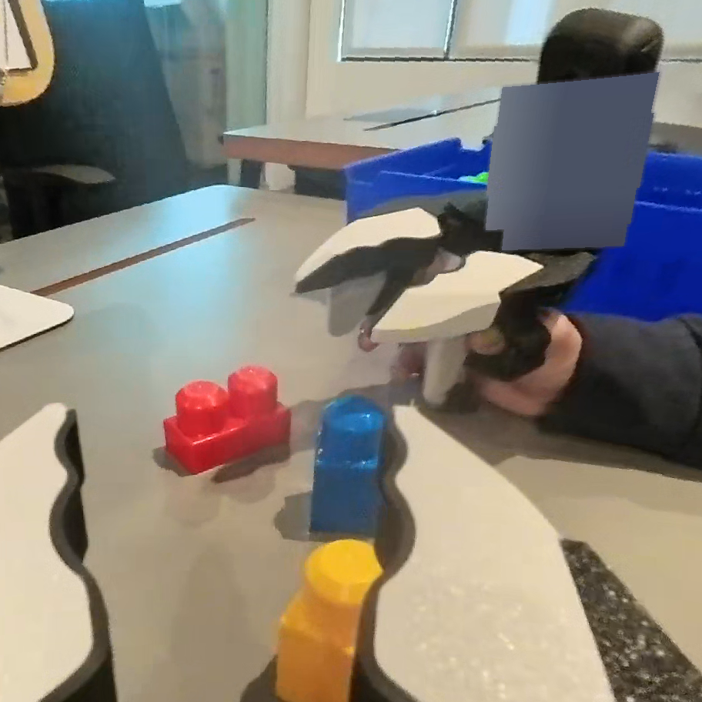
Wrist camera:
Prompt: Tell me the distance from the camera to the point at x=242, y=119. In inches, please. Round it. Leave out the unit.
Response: 175

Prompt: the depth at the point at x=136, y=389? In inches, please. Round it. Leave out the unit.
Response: 15

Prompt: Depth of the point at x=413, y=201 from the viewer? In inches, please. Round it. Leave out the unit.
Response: 14

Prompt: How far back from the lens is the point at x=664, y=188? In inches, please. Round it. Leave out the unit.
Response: 24

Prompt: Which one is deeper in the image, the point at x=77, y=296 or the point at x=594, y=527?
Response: point at x=77, y=296

